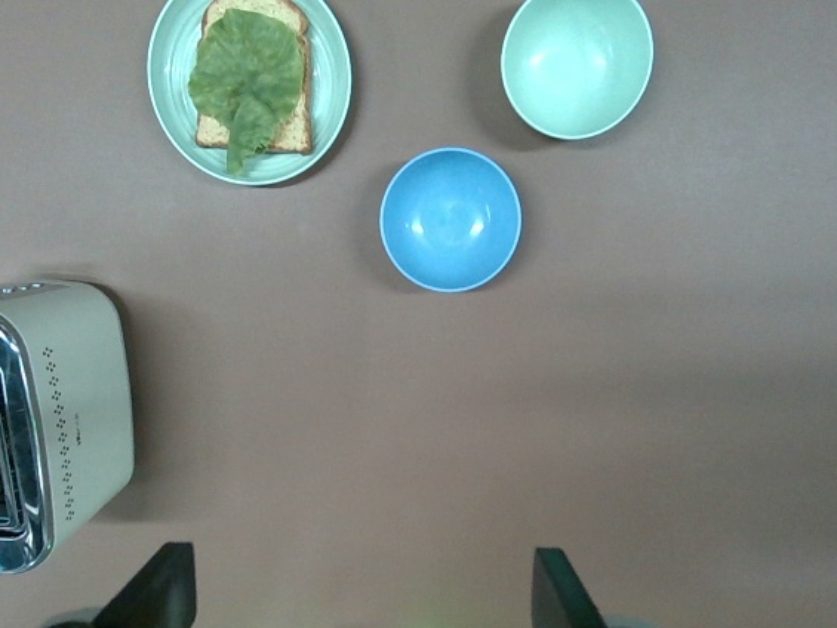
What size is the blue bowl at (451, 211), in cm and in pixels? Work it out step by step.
Actual size ≈ 13.5 cm
Edge pixels: (450, 148), (450, 291)
Apparent size = 291 - 148 = 143 px
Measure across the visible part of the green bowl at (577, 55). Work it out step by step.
Actual size ≈ 13.4 cm
Edge pixels: (501, 69), (651, 69)
Apparent size = 651 - 501 = 150 px
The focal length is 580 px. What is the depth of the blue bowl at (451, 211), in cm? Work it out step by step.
Depth = focal length · actual size / apparent size = 580 · 13.5 / 143 = 54.8 cm
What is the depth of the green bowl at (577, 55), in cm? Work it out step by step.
Depth = focal length · actual size / apparent size = 580 · 13.4 / 150 = 51.8 cm
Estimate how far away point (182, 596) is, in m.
0.143
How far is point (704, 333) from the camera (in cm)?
62.0
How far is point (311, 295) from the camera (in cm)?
62.6
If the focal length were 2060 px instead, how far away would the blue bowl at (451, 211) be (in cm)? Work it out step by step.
Depth = focal length · actual size / apparent size = 2060 · 13.5 / 143 = 194.5 cm
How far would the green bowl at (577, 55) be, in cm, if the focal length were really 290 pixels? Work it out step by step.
Depth = focal length · actual size / apparent size = 290 · 13.4 / 150 = 25.9 cm
